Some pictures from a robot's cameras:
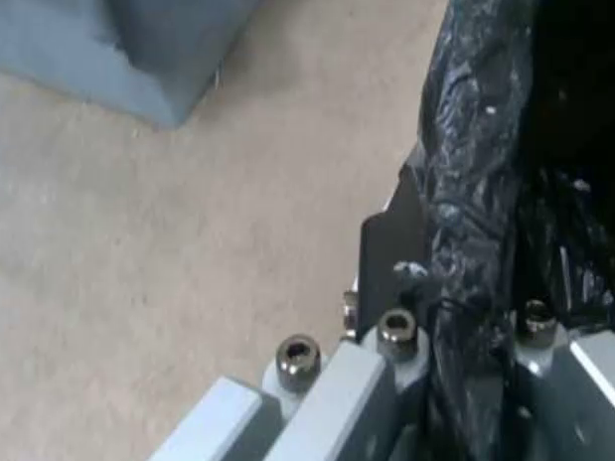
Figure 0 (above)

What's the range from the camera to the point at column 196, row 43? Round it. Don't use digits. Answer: fifty-three centimetres
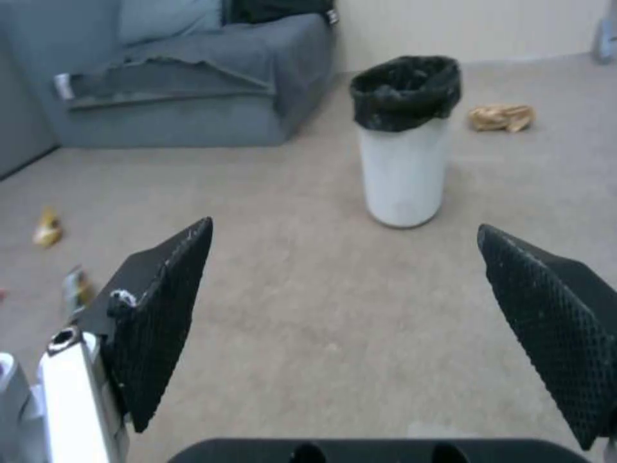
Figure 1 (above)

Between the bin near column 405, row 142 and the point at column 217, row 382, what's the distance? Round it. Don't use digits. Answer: fifty-two centimetres
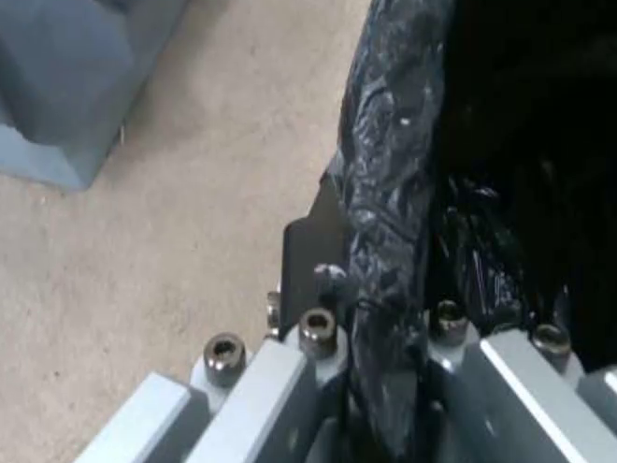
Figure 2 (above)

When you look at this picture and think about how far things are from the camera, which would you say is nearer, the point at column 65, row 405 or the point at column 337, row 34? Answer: the point at column 65, row 405
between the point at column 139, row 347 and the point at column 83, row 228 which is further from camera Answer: the point at column 83, row 228
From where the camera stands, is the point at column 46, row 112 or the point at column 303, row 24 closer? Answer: the point at column 46, row 112
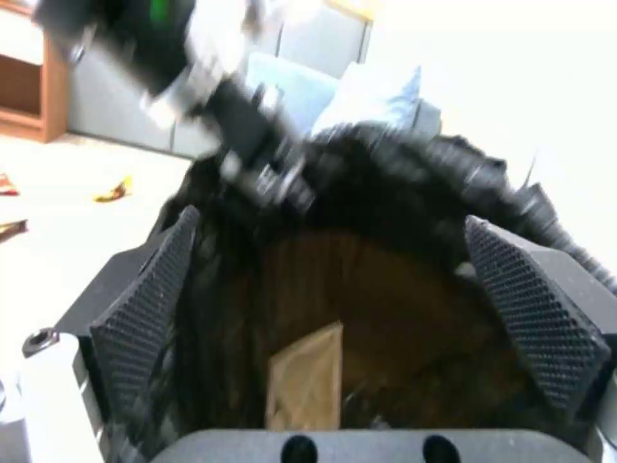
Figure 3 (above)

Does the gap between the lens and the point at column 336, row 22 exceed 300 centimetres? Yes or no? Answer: no
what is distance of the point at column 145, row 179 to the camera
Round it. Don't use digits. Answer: one hundred thirty-nine centimetres
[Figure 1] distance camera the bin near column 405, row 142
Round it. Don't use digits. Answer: sixty-seven centimetres
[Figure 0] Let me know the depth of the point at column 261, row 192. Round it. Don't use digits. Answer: fifty-eight centimetres
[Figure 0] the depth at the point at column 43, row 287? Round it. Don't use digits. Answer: fifty-eight centimetres
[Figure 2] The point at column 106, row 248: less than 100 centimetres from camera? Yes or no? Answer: yes
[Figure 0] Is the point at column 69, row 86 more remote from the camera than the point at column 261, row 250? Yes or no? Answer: yes
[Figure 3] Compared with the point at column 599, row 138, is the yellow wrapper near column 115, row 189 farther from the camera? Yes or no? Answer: yes
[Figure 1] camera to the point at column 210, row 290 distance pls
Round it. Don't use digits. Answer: seventy-four centimetres
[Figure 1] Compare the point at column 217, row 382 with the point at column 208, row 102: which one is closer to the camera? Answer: the point at column 217, row 382
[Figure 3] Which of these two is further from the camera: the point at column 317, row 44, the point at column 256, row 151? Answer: the point at column 317, row 44
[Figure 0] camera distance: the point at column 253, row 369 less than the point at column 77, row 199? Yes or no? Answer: yes
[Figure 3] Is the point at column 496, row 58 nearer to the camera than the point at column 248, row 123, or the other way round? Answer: the point at column 248, row 123
